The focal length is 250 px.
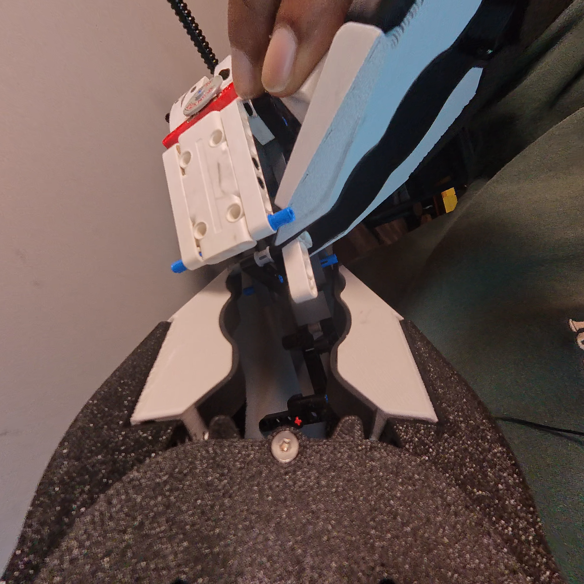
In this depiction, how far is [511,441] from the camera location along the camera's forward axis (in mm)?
151

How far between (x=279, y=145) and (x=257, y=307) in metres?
0.10

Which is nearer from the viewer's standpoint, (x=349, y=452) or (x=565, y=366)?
(x=349, y=452)

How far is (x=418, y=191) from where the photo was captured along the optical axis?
1351 millimetres

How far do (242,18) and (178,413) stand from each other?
11.6 cm

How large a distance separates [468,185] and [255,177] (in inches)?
9.21

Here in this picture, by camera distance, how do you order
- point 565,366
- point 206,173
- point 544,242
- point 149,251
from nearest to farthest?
point 206,173, point 149,251, point 565,366, point 544,242

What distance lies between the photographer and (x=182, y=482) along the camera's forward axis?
47 millimetres

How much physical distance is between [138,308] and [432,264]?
22.0 centimetres

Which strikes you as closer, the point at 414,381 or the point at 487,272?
the point at 414,381

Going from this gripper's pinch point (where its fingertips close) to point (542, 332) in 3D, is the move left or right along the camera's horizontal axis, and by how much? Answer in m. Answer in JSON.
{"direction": "right", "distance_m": 0.160}

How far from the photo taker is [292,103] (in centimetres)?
8.4

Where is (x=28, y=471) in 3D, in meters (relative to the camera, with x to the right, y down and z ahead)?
(-0.087, 0.059, 0.080)

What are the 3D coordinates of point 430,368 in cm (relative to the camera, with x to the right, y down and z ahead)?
(4.2, 2.3, 7.5)

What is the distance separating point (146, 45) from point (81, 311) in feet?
0.55

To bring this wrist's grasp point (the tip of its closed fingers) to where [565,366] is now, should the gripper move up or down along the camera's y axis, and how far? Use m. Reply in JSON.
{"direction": "down", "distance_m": 0.059}

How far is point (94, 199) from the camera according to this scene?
0.11 m

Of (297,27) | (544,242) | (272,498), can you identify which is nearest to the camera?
(272,498)

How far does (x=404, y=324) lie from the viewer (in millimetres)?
91

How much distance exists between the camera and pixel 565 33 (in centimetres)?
16.2

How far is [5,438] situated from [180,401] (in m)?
0.07

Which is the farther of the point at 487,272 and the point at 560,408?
the point at 487,272

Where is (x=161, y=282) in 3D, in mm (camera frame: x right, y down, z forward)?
(-68, -5, 127)

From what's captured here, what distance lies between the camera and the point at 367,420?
66mm

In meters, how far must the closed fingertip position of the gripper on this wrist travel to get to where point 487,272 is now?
0.15

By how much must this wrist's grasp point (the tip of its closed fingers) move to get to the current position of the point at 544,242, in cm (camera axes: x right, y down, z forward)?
(17.4, -1.9, 1.6)

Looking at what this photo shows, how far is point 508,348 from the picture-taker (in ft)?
0.54
